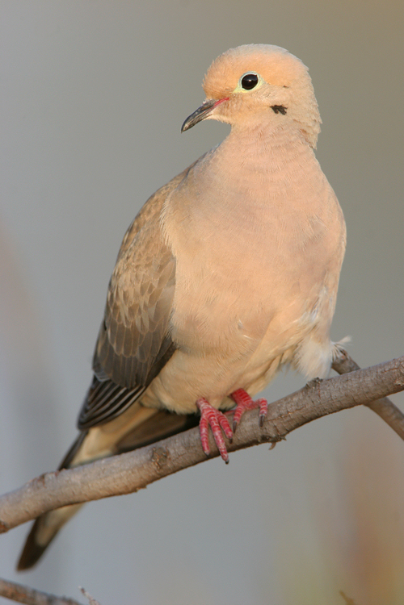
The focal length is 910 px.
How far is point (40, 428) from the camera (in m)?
0.355
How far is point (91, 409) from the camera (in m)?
0.373
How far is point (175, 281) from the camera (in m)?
0.324
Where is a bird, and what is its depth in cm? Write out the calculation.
Position in the image: (216, 274)
Opposite edges: (22, 569), (305, 68)
Span in the image = sqrt((305 - 22)**2 + (569 - 68)**2) = 575 px
True span ~ 20.0 cm
Distance from the camera = focal length * true span / span in the image = 910 * 20.0 / 575 = 31.7 cm
